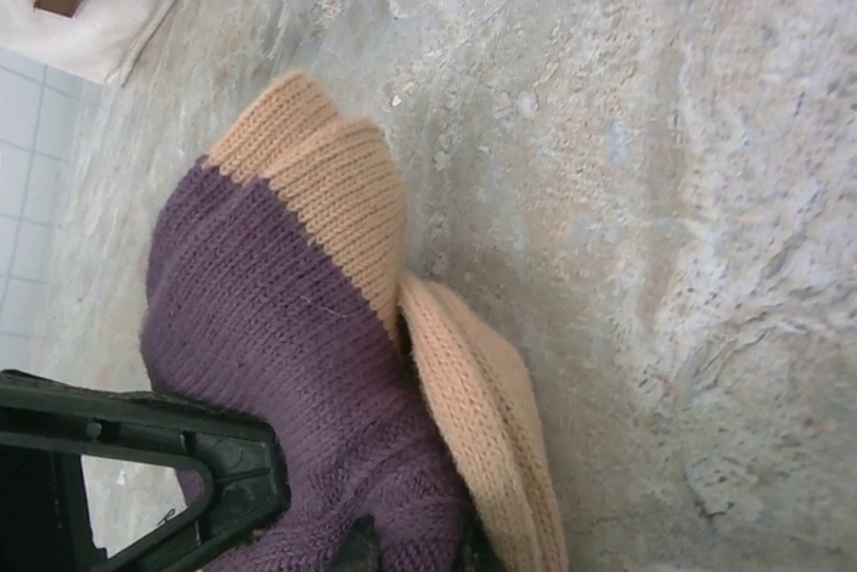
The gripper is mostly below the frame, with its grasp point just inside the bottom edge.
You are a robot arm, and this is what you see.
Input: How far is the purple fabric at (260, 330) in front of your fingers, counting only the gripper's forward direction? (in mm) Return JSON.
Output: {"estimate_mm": 13}
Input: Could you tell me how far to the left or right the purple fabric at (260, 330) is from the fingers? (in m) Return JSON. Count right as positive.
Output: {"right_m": -0.026}
